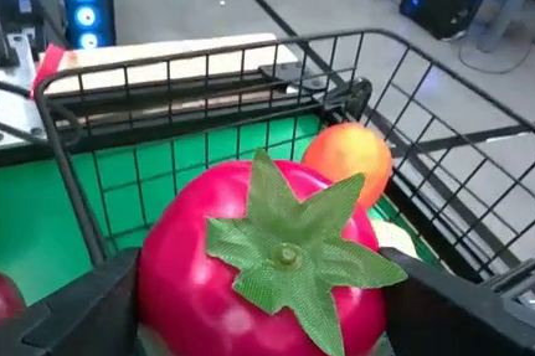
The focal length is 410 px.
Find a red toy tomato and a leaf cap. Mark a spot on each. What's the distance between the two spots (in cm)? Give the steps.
Red toy tomato: at (251, 289), depth: about 8.3 cm
Leaf cap: at (288, 253), depth: about 8.8 cm
Difference in the image plane: about 1.1 cm
Depth difference = 8.8 - 8.3 = 0.5 cm
Distance = sqrt(difference in the image plane^2 + depth difference^2) = sqrt(1.1^2 + 0.5^2) = 1.2 cm
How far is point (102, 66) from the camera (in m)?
0.25
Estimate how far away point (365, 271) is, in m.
0.09
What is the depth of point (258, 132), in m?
0.42
